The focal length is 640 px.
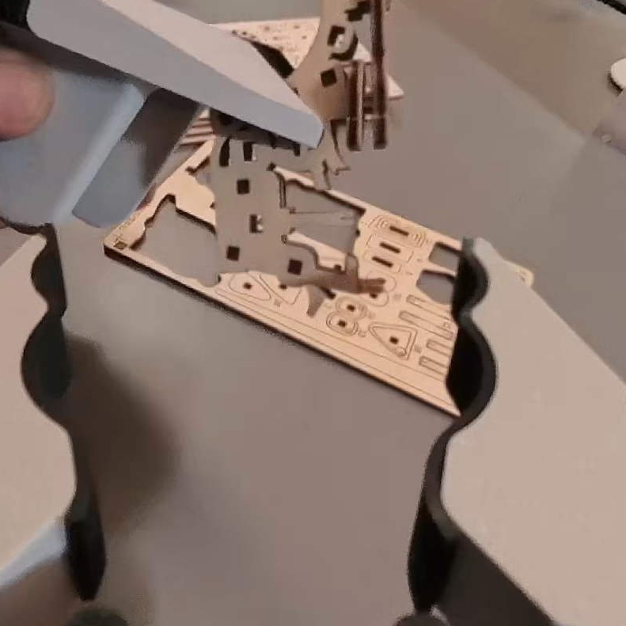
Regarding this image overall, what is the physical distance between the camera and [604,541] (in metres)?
0.072

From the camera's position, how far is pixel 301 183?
0.302 meters

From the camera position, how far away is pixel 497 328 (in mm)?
103

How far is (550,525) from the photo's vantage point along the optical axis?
7.4 centimetres

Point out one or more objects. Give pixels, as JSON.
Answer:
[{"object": "punched-out plywood parts sheet", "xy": [374, 290]}]

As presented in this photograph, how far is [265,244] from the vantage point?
0.143 m
